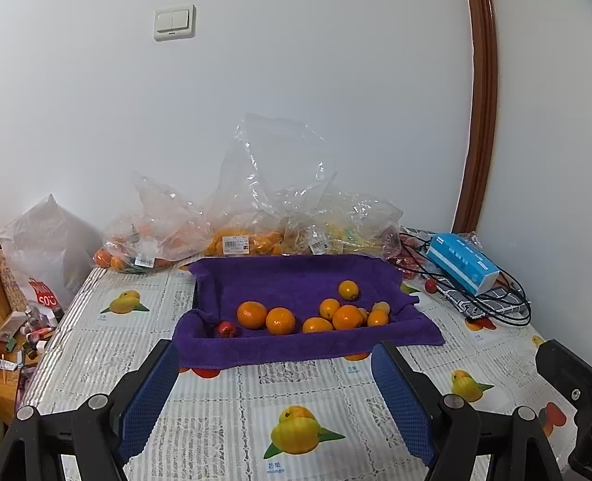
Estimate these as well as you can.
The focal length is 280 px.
From the camera, how far is the point at [80, 275]? A rough figure will do.
Answer:
That's 514 mm.
How far would I have to move to get from the loose red fruit at [430, 285] to the purple towel-lined tray at [303, 342] in a straight line? A rough figure will do.
Answer:
313 mm or so.
Work out how far the blue tissue box at [462, 261] is from the camera's viewpoint. A rough figure will do.
Answer:
Estimated at 508 mm.
distance camera the loose red fruit at [430, 285]
A rough figure will do.
Answer:
That's 509 mm.
Quick one: depth of the purple towel-lined tray at [303, 342]? A rough figure will do.
Answer:
Roughly 337 mm from the viewpoint.
Range to the point at [325, 244]? A rough figure will do.
Answer:
The camera is 558 mm from the point at [325, 244].
how far away is the point at [234, 158] from the camera in this shot
A rough figure will do.
Answer:
445 mm or so.
need distance the point at [327, 212] to the point at [234, 158]
A rough figure will do.
Answer:
About 195 mm apart.
